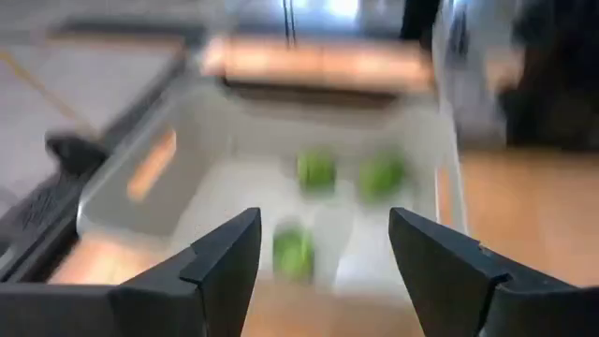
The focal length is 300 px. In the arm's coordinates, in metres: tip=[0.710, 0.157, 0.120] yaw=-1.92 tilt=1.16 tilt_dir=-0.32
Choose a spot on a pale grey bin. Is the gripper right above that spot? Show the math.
Pale grey bin: at (140, 173)
Going straight down, the gripper lands at: (333, 328)
Error right in the picture ≈ -0.118 m
Error up in the picture ≈ 0.076 m
Picture right, in the arm's axes = (cos(yaw), sin(yaw)) = (cos(-1.92), sin(-1.92)) = (-0.342, -0.940)
Picture up, in the arm's axes = (-sin(yaw), cos(yaw)) = (0.940, -0.342)
Move = error right × picture right + error up × picture up = -0.118 × (-0.342, -0.940) + 0.076 × (0.940, -0.342) = (0.112, 0.085) m
Target = tip + move = (0.710, 0.157) + (0.112, 0.085) = (0.822, 0.242) m
Length of the move = √(0.112² + 0.085²) = 0.141 m
Lined up (within 0.02 m)? 0.141 ≥ 0.02, so no
